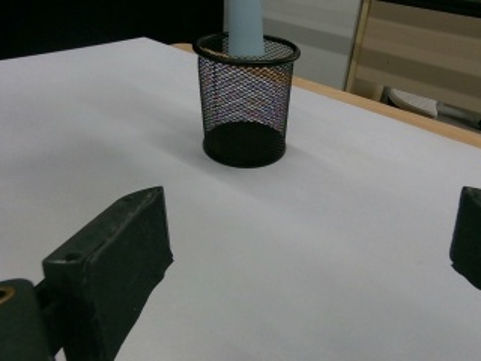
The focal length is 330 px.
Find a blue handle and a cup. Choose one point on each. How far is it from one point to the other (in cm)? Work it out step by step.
Blue handle: pixel (244, 26), depth ≈ 25.7 cm
Cup: pixel (245, 103), depth ≈ 26.7 cm
Offset across the image ≈ 5.8 cm
Depth offset = 26.7 - 25.7 = 1.0 cm
Straight-line distance = sqrt(offset across the image^2 + depth offset^2) = sqrt(5.8^2 + 1.0^2) = 5.9 cm
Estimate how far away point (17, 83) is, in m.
0.406
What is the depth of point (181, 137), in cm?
33.5
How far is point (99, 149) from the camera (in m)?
0.303
